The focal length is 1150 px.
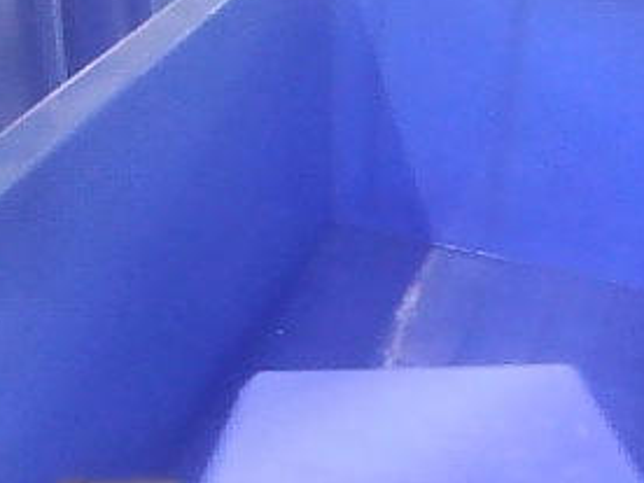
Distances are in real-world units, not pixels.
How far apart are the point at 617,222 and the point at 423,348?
11.6 cm

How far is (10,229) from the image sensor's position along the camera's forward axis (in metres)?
0.339

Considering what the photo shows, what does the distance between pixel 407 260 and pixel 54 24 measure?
209 millimetres

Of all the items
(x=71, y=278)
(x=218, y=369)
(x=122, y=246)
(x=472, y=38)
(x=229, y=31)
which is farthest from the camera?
(x=472, y=38)

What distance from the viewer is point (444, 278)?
57.2 centimetres

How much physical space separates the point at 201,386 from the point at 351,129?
164 mm

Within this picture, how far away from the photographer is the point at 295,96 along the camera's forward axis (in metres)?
0.531

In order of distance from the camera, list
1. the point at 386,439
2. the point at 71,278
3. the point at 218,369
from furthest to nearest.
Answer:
1. the point at 218,369
2. the point at 71,278
3. the point at 386,439

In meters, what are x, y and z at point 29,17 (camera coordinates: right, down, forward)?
(-0.138, -0.107, 0.570)

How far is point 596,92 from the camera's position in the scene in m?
0.525

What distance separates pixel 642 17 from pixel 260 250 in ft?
0.652

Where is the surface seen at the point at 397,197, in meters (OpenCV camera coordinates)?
(0.039, -0.023, 0.593)

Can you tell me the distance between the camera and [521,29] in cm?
52.4

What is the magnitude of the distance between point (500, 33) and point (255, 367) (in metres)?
0.189

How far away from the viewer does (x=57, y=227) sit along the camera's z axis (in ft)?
1.182

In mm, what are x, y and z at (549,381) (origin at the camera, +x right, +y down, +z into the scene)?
(22, 14, 110)

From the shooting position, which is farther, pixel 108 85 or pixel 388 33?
pixel 388 33

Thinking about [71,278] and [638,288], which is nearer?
[71,278]

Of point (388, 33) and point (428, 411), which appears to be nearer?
point (428, 411)

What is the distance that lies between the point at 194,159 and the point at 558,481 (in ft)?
1.179

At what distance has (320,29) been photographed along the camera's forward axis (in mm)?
543

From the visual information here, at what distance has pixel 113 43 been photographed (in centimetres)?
64.1

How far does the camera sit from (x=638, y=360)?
20.47 inches
